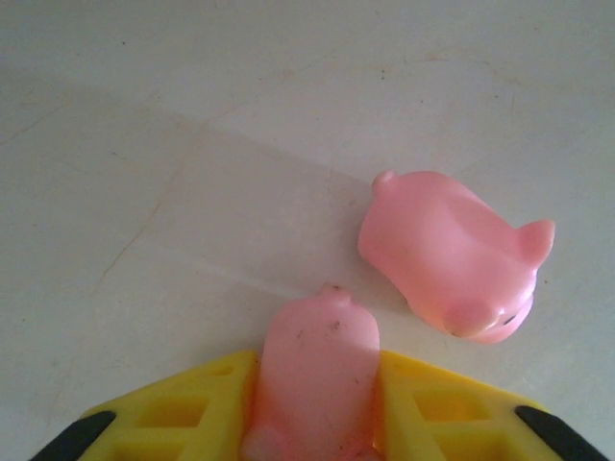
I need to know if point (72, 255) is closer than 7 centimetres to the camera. nope
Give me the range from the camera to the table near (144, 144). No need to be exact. roughly 11 centimetres
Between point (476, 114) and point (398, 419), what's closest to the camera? point (398, 419)
